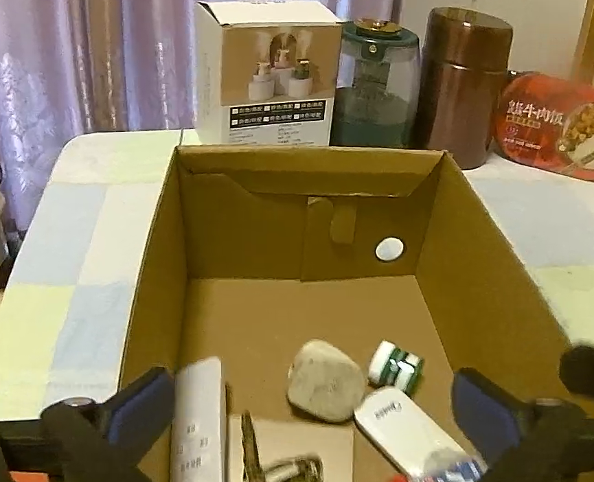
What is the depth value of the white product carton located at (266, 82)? 516 mm
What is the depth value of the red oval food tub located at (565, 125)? 625 mm
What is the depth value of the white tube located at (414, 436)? 310 mm
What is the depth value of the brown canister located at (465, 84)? 582 mm
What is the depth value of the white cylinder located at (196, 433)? 296 mm
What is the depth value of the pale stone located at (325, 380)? 323 mm
